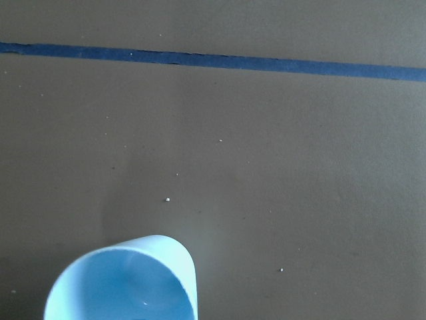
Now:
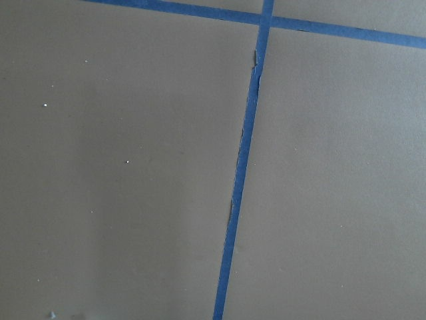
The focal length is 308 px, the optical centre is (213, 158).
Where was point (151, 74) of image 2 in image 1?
[307, 152]
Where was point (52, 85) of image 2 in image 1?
[177, 173]
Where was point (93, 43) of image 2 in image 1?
[230, 117]
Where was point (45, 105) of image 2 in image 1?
[168, 199]
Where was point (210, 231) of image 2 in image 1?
out of view
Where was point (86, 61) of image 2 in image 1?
[221, 140]
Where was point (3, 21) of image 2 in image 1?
[113, 95]
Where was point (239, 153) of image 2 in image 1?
out of view
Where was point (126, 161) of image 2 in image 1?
[279, 269]
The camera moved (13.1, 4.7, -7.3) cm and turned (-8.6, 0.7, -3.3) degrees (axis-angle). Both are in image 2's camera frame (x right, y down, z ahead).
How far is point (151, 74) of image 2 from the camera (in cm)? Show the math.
Match in image 1: (307, 152)
Lens distortion: small
Corrected for the turn = (307, 152) rotated by (8.6, -0.7, 3.3) degrees = (306, 111)
Parallax in x = 306 − 151 = 155 px
Pixels from centre = 306 − 213 = 93 px
Depth = (focal length × move right − pixels from centre × move ahead) ÷ parallax = (308 × 13.1 − 93 × (-7.3)) ÷ 155 = (4034.8 − (-678.9)) ÷ 155 = 4713.7 ÷ 155 = 30.4 cm
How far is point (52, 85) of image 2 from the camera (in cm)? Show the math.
Match in image 1: (177, 173)
Lens distortion: small
Corrected for the turn = (177, 173) rotated by (8.6, -0.7, 3.3) degrees = (174, 124)
Parallax in x = 174 − 52 = 122 px
Pixels from centre = 174 − 213 = -39 px
Depth = (focal length × move right − pixels from centre × move ahead) ÷ parallax = (308 × 13.1 − (-39) × (-7.3)) ÷ 122 = (4034.8 − 284.7) ÷ 122 = 3750.1 ÷ 122 = 30.7 cm
